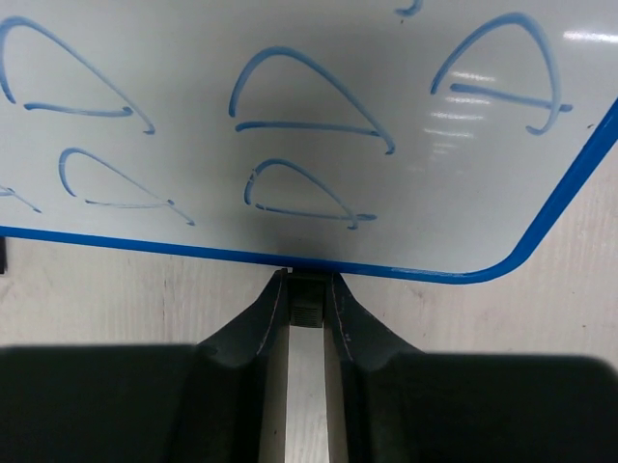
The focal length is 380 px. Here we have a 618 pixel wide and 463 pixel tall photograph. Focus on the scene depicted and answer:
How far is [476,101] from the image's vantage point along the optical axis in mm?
125

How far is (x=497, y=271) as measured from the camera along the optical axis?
0.505ft

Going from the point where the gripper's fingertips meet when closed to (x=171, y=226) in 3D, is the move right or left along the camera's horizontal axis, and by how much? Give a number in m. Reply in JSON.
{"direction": "left", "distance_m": 0.057}

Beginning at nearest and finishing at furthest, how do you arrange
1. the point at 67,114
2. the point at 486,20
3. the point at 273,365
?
the point at 273,365
the point at 486,20
the point at 67,114

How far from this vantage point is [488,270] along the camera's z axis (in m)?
0.15

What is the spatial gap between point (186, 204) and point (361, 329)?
0.10m

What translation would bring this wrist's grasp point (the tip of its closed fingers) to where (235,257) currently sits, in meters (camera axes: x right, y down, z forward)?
(-0.031, -0.009, 0.014)

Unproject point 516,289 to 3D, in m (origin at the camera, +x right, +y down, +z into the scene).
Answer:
(0.087, 0.022, 0.157)

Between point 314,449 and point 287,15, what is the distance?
178 millimetres

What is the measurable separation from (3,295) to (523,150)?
0.23 metres

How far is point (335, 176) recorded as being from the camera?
0.14 meters

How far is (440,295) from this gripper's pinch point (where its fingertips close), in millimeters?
58

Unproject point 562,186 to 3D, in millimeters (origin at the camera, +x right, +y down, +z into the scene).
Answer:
(95, -19, 141)

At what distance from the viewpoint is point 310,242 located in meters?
0.15

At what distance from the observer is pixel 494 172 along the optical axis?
13.7cm

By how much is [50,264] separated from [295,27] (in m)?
0.15

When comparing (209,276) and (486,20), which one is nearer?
(486,20)

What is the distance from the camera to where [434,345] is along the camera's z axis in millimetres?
163

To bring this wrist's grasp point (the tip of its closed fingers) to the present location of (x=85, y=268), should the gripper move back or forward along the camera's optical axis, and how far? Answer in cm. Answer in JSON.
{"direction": "forward", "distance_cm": 2.2}

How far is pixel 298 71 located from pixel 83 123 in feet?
0.27

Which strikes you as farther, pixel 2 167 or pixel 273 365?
pixel 2 167

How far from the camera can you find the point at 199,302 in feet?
0.56

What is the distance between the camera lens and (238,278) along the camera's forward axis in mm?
166

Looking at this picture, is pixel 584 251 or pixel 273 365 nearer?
pixel 273 365

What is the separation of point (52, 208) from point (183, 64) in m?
0.09

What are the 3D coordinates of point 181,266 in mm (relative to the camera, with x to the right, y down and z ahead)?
(-57, 13, 167)

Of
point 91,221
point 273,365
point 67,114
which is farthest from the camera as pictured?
point 91,221
